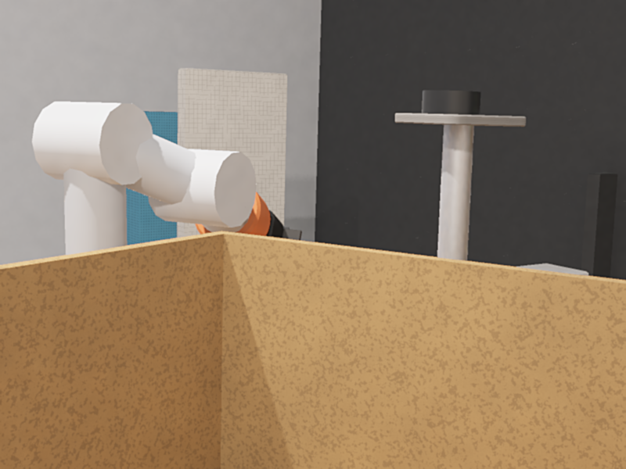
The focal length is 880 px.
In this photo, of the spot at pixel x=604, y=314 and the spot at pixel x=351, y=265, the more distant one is the spot at pixel x=351, y=265.
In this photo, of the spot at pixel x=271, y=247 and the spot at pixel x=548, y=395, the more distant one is the spot at pixel x=271, y=247.
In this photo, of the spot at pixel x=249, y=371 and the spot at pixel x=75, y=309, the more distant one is the spot at pixel x=249, y=371.
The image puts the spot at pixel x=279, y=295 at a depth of sixty-three centimetres.
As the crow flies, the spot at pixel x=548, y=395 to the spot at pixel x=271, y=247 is twenty-two centimetres.
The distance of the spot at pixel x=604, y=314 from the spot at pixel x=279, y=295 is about twenty-three centimetres.
